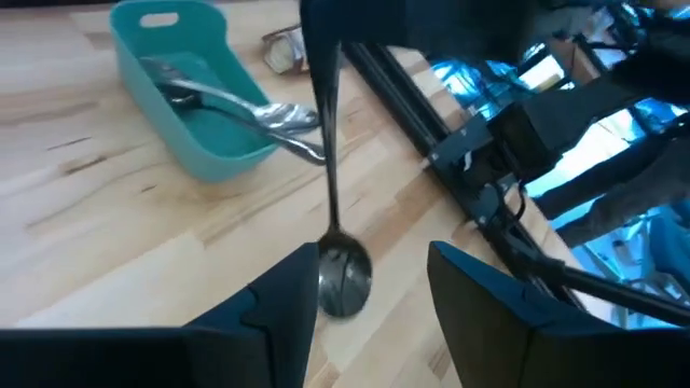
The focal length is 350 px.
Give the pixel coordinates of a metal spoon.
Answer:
[344, 277]

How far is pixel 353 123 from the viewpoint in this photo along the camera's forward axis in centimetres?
44.7

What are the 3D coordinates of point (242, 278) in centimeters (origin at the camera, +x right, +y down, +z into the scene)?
(-8.7, 6.7, 28.7)

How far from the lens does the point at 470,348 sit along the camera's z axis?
7.9 centimetres

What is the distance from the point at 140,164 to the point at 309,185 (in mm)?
155

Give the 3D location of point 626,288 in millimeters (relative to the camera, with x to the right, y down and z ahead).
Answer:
(340, 111, 419)

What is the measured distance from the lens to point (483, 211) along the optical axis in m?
0.477

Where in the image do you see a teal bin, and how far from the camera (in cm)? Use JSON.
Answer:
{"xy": [205, 151], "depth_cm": 25.0}

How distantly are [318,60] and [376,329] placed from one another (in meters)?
0.275

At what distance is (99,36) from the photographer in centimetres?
31.0

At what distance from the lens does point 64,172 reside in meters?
0.250

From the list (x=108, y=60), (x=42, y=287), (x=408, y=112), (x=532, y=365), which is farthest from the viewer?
(x=408, y=112)

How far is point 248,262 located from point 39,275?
0.136 m

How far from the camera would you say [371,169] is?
1.406 ft

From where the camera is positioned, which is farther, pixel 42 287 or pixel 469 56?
pixel 42 287

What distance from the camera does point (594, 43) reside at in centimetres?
144.2

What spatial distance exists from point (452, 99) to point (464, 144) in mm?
149

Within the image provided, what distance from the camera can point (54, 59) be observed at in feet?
0.917
